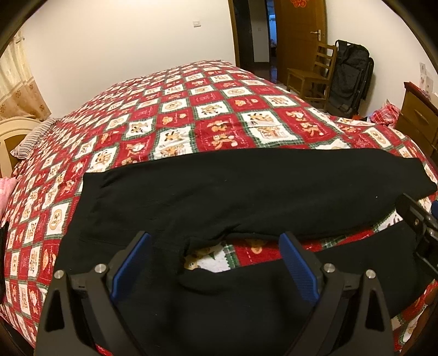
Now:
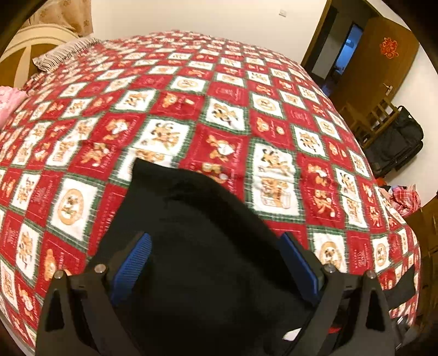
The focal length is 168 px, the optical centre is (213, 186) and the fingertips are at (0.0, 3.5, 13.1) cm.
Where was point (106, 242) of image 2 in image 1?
[70, 224]
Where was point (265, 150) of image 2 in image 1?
[167, 133]
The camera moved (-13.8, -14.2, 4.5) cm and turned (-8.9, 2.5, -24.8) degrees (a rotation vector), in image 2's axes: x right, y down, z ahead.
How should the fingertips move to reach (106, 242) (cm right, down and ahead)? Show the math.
Match in image 1: (70, 224)
Lens distortion: too large to triangulate
Estimated depth ≈ 15.4 cm
Right of the camera ≈ -12.2 cm
Down from the camera ≈ 6.3 cm
Offset = (right, down, depth) − fingertips = (-12.2, 6.3, 15.4) − (0.0, 3.5, 13.1) = (-12.2, 2.8, 2.3) cm
Between the fingers? no
